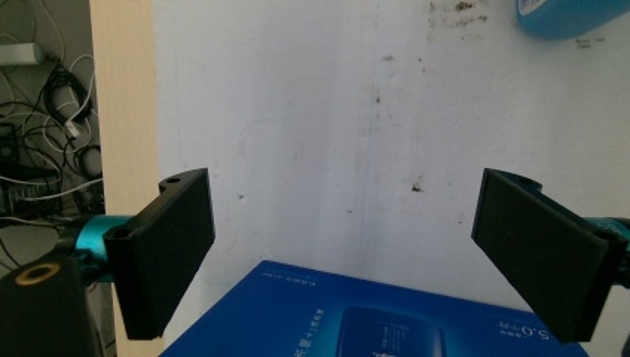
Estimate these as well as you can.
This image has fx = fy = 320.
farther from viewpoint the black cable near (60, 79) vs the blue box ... the black cable
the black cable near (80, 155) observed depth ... 1123 mm
